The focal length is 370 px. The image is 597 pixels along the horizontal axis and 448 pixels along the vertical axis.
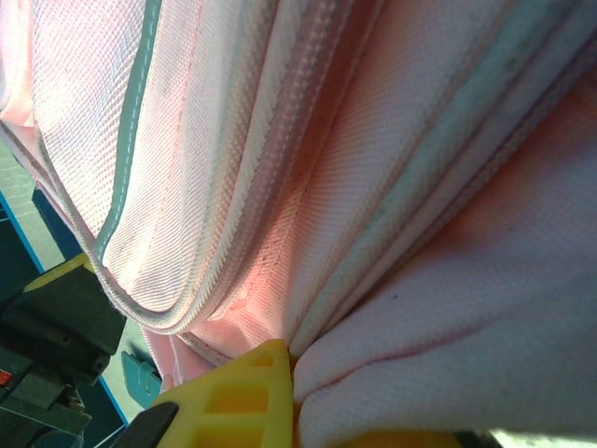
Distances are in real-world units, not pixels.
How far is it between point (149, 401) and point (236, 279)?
0.414 metres

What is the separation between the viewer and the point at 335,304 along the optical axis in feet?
0.232

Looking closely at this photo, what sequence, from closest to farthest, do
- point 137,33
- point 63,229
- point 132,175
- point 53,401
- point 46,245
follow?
point 137,33
point 132,175
point 53,401
point 63,229
point 46,245

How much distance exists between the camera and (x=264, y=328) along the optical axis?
0.100 m

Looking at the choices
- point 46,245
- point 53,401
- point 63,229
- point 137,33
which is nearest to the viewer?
point 137,33

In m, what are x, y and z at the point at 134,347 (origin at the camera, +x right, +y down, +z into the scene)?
(-0.203, 0.147, 0.445)

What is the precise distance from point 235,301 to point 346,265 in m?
0.048

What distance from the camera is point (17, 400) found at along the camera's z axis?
0.172 meters

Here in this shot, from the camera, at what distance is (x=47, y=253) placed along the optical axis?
1.798 feet

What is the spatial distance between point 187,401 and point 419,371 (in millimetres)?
40

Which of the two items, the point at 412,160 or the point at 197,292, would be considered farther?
the point at 197,292

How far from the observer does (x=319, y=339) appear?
0.070m

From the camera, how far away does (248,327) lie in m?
0.106

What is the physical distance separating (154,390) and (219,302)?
37.1cm

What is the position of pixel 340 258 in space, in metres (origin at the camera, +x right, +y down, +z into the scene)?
(0.008, 0.006, 0.070)

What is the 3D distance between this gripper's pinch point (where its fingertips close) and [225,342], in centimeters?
3.5

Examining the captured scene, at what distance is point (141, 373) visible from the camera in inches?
16.45

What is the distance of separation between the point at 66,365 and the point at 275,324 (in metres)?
0.178

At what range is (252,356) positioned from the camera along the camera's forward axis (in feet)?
0.271

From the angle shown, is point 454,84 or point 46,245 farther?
point 46,245

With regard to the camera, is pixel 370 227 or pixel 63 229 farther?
pixel 63 229

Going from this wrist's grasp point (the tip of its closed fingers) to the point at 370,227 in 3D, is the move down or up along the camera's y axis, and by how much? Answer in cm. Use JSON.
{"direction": "up", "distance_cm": 3.5}

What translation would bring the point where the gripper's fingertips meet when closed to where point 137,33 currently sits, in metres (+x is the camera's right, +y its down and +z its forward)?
(-0.046, -0.089, 0.007)

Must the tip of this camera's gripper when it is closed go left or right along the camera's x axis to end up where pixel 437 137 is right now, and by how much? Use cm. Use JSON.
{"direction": "right", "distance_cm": 2.0}

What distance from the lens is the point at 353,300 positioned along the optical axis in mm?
70

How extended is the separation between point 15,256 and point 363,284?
0.774 m

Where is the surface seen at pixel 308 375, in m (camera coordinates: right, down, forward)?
(0.001, 0.026, 0.063)
